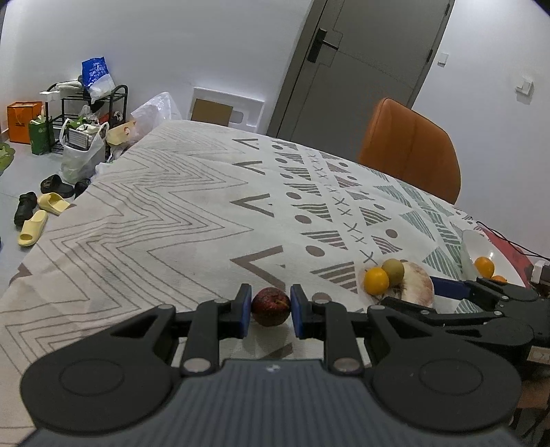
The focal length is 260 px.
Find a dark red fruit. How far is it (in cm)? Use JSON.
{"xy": [270, 303], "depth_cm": 13.1}
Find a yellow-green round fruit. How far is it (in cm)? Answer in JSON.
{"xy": [394, 267], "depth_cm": 22.4}
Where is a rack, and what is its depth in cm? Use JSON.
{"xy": [115, 95], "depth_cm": 123.1}
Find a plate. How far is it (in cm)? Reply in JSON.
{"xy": [474, 246], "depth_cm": 32.9}
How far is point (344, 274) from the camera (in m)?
0.22
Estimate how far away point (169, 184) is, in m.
0.25
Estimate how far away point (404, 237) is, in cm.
30.1
